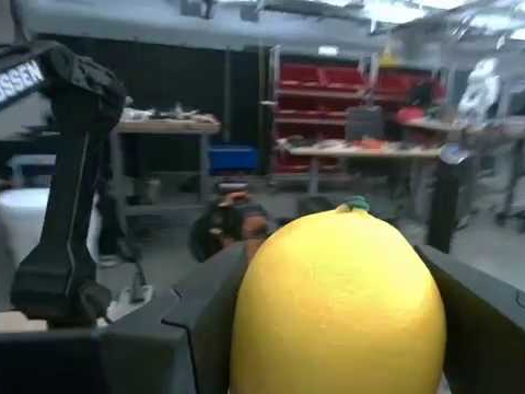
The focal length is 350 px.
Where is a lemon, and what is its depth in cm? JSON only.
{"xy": [340, 326], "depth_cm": 7.2}
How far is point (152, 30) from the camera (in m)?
4.125
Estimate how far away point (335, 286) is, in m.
0.076
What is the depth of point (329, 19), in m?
4.534
